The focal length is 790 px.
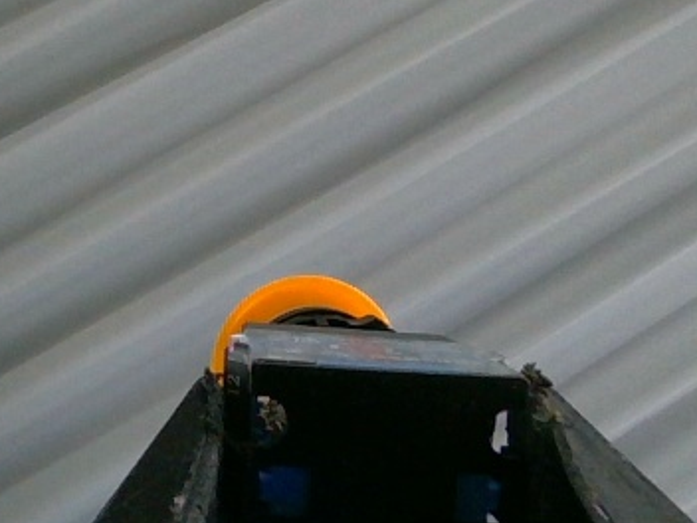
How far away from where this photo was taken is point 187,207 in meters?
0.984

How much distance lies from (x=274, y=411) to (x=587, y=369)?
0.957 metres

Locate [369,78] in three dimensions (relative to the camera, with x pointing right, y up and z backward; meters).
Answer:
(0.026, 0.237, -1.022)

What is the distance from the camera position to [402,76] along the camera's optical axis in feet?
3.365

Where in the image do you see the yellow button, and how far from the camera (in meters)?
[313, 294], 0.163 meters

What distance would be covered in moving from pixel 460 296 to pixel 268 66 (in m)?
0.385

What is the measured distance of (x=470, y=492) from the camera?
93 millimetres

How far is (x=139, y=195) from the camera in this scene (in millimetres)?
988

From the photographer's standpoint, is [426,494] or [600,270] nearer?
[426,494]

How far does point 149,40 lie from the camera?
1046 mm

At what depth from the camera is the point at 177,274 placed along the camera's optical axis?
97.4 centimetres

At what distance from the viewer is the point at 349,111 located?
1.013 metres

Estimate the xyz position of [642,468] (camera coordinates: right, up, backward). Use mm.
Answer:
(353, -249, -985)

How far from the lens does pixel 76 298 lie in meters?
0.963

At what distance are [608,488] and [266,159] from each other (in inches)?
36.99

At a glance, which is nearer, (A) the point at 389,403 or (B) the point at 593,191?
(A) the point at 389,403

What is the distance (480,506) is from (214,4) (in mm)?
1051
